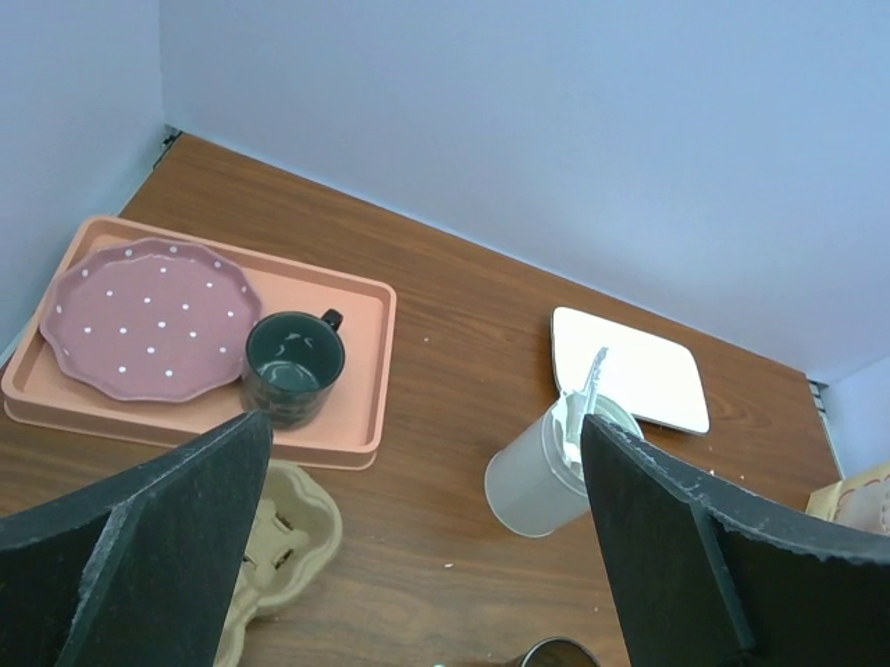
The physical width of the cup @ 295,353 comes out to 87 millimeters.
